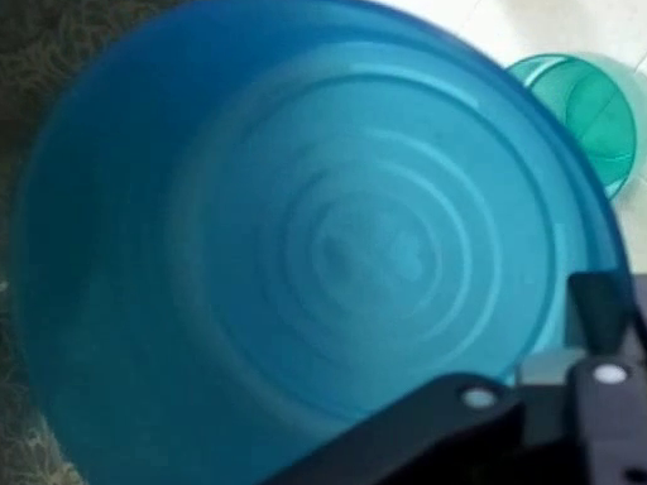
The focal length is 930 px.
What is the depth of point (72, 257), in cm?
18.8
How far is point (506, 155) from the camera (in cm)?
17.8
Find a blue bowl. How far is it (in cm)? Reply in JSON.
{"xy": [312, 216], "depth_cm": 19.2}
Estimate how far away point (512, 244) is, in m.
0.183
